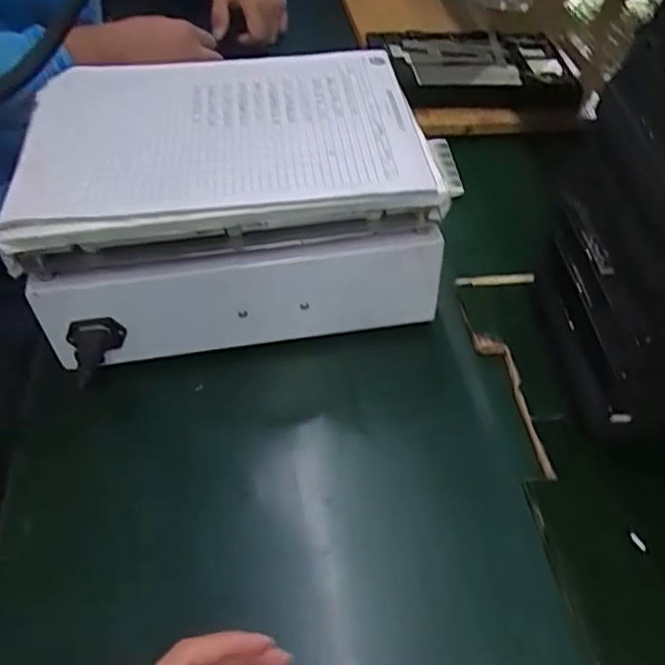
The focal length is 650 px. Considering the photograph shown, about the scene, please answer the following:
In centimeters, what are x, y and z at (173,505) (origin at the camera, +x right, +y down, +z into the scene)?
(-11.6, 12.7, 47.8)

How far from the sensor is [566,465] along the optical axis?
0.448 metres

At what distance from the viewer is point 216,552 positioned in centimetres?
45.1

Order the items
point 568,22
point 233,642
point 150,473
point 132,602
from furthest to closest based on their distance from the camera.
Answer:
point 568,22, point 150,473, point 132,602, point 233,642

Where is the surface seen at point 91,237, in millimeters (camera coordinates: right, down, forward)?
(-160, -63, 433)

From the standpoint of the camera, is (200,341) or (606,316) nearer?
(606,316)

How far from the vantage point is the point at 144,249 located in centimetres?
45.2

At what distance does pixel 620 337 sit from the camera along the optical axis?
0.385 m

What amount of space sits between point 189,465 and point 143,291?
5.31 inches

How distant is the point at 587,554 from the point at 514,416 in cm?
10.8

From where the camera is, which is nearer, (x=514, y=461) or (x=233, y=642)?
(x=233, y=642)

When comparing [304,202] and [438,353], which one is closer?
[304,202]

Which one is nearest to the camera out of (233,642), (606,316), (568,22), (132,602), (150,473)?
(233,642)

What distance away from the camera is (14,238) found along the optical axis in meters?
0.427

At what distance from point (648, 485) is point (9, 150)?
77.2cm

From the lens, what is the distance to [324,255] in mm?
480

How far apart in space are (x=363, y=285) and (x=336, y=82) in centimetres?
18.6

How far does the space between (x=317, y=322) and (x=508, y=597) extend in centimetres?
24.4

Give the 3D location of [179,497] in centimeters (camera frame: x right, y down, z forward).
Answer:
(-11.3, 12.2, 48.1)

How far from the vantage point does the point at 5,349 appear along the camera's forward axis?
2.108 feet

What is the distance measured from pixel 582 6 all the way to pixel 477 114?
0.627 metres

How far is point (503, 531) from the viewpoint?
1.418 feet

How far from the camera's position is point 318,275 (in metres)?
0.493
